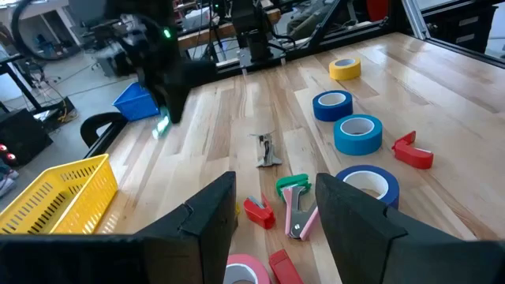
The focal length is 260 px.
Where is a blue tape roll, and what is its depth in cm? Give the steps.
Pixel: (367, 177)
Endpoints: (348, 167), (398, 194)
Size in pixels = sqrt((398 - 348)^2 + (194 - 167)^2) = 57 px
Real size ≈ 5.6 cm
Distance = focal length * real size / size in pixels = 260 * 5.6 / 57 = 25.5 cm
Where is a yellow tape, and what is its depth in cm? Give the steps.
Pixel: (346, 66)
Endpoints: (329, 69), (360, 69)
Size in pixels = 360 - 329 = 31 px
Real size ≈ 5.9 cm
Distance = focal length * real size / size in pixels = 260 * 5.9 / 31 = 49.5 cm
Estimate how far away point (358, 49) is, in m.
0.641
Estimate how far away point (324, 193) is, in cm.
9.5
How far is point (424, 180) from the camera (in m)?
0.269
